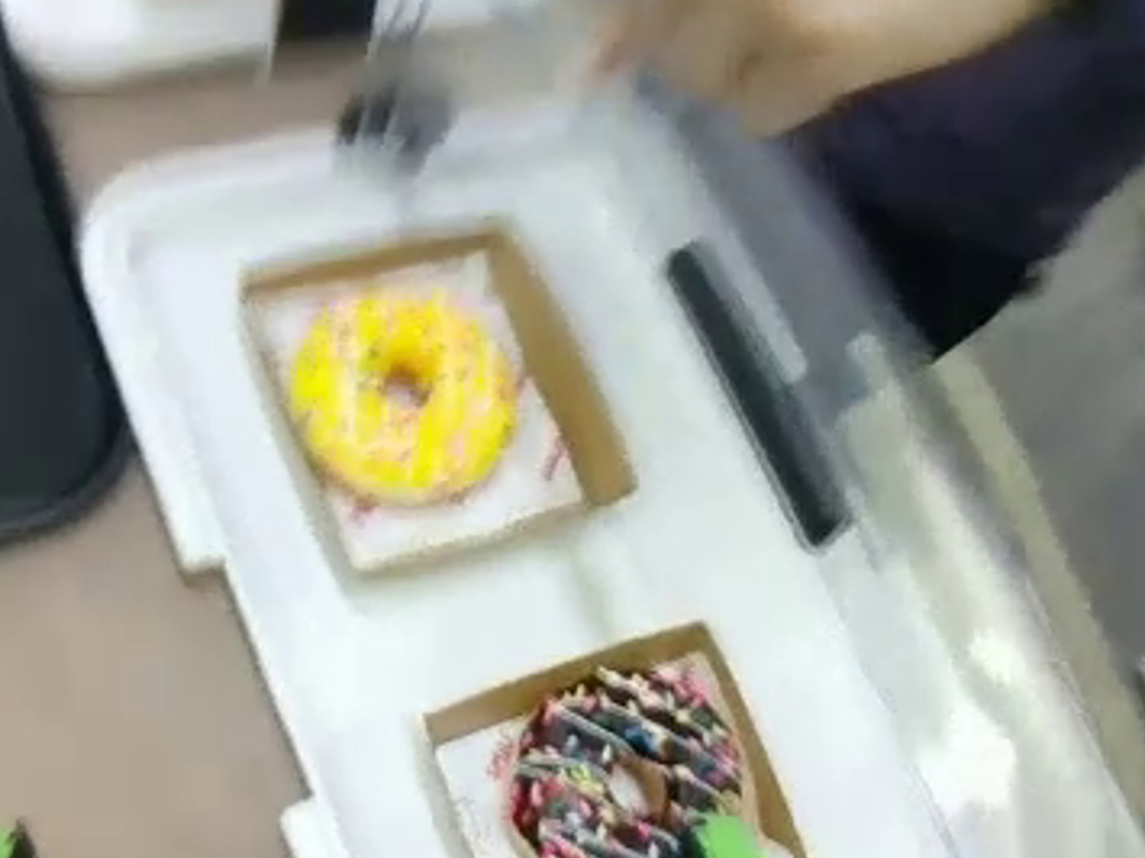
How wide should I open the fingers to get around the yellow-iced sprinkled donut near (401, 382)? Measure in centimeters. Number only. 9.1
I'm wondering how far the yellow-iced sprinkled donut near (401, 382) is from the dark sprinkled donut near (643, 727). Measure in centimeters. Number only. 17.2
